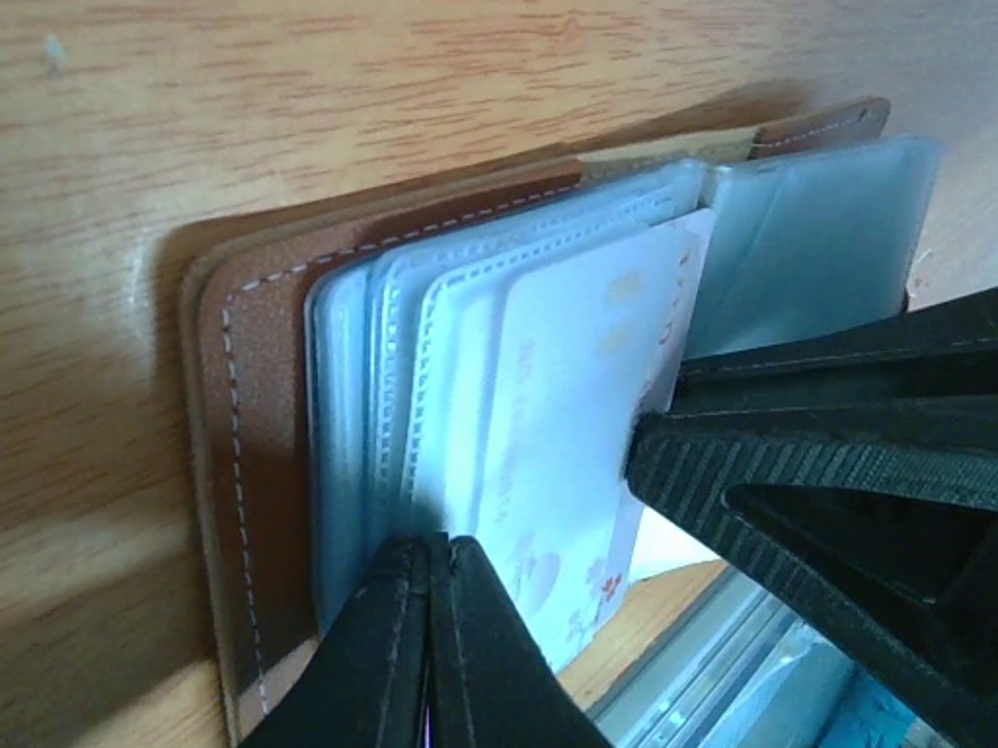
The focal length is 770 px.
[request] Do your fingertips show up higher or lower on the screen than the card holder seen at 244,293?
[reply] Lower.
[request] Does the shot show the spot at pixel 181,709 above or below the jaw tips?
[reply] Below.
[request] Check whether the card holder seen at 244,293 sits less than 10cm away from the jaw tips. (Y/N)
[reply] Y.
